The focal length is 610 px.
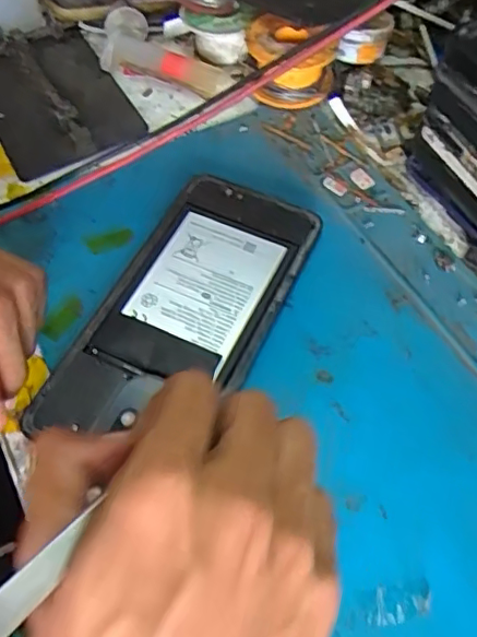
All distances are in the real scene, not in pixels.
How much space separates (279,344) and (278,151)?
12.9 cm

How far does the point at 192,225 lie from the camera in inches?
12.23

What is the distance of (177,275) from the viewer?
0.962 feet

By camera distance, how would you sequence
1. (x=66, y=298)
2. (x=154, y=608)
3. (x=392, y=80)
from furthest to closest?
(x=392, y=80) > (x=66, y=298) > (x=154, y=608)

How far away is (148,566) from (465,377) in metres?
0.174

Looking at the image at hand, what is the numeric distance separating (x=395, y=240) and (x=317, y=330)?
7.0 cm

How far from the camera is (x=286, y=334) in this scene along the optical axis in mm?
283

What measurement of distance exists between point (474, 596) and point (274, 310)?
0.138 meters

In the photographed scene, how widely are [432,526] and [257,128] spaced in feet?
0.772

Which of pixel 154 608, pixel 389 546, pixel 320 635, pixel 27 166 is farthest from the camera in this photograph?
pixel 27 166

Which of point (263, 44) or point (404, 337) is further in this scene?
point (263, 44)

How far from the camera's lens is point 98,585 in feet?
0.516

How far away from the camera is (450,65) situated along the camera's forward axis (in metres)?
0.281

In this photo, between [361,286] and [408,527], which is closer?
[408,527]

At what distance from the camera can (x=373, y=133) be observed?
0.358 meters

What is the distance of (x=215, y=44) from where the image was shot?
0.379m

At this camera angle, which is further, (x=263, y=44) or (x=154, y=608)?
(x=263, y=44)

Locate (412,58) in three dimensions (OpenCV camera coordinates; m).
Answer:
(0.111, -0.167, 0.394)

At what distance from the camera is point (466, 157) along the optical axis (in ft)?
0.937

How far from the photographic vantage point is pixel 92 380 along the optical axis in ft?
0.868

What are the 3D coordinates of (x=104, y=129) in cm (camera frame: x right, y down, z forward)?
(-7.8, -11.0, 35.3)

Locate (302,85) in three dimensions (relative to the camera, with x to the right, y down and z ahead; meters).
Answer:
(0.039, -0.140, 0.367)

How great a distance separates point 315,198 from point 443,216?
2.65 inches
